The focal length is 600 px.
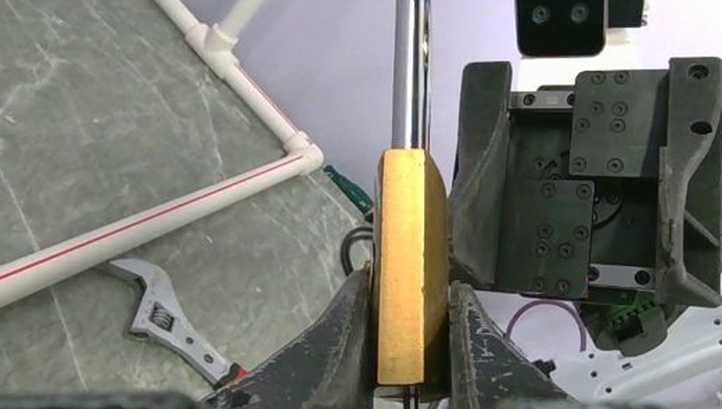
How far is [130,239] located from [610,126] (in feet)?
1.300

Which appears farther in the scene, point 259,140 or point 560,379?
point 259,140

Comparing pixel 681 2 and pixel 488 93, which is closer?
pixel 488 93

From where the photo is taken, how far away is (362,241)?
30.30 inches

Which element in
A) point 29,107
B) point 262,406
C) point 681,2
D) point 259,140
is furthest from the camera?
point 259,140

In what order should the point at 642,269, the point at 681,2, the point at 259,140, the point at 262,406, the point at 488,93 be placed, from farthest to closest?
the point at 259,140, the point at 681,2, the point at 488,93, the point at 642,269, the point at 262,406

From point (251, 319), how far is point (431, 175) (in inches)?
18.23

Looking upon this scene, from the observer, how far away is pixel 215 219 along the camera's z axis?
24.50 inches

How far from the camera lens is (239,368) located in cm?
50.4

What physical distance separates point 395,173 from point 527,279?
0.135 metres

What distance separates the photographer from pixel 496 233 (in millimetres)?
237

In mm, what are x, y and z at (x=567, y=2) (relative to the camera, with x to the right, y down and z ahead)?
(95, -93, 267)

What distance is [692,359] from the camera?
18.88 inches

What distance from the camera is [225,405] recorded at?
0.076 meters

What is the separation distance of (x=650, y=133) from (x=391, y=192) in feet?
0.527

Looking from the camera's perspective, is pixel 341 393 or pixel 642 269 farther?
pixel 642 269

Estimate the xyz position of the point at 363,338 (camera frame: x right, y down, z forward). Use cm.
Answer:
(0.1, 2.4, 10.6)

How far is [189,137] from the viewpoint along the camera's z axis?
0.680 meters

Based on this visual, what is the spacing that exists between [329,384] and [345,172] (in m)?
0.797

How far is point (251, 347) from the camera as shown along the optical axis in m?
0.541

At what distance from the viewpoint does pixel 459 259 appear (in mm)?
184

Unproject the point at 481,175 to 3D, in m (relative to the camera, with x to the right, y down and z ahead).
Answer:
(0.043, -0.010, 0.211)

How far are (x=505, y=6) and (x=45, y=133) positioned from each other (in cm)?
51.2
